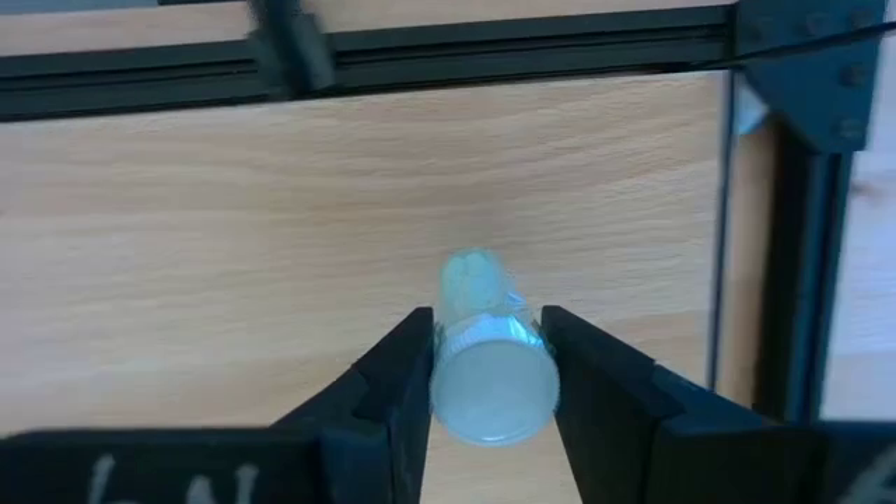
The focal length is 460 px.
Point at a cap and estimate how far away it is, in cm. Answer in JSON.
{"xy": [489, 395], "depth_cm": 8.8}
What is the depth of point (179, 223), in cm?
14.4
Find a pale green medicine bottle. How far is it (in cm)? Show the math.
Position in the image: (482, 356)
Endpoints: (436, 343), (549, 352)
Apparent size = √((549 − 436)² + (352 − 343)²) = 113 px
True size ≈ 2.2 cm
Depth = focal length × true size / apparent size = 460 × 2.2 / 113 = 9.0 cm
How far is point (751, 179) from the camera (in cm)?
19.9
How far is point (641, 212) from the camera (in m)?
0.154
